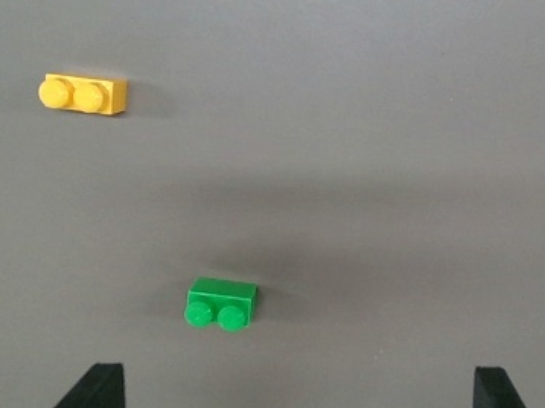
Q: Does the right side of the frame lie nearer to the yellow block seen at (x=82, y=93) than the left side does?
A: no
Q: Seen from the wrist camera, should the robot steer its gripper left or right to approach the yellow block seen at (x=82, y=93)?
A: left
